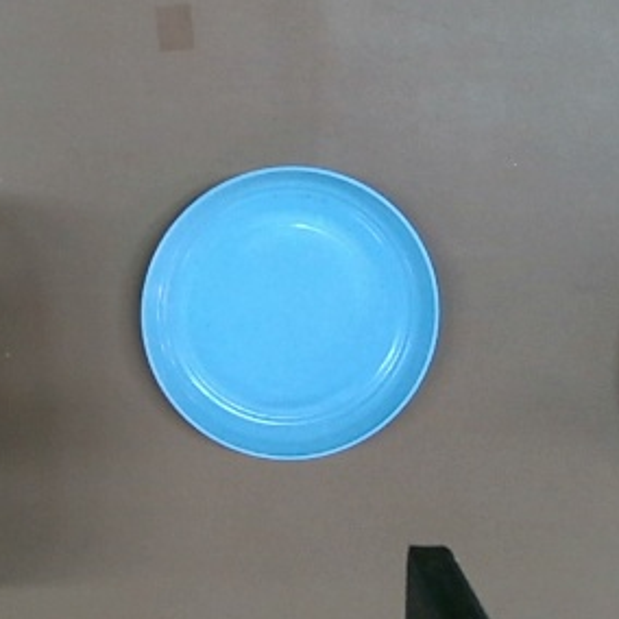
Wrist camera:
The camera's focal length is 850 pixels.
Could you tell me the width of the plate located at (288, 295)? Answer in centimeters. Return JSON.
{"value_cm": 20.0}
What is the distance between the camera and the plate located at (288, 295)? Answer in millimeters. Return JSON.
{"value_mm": 579}
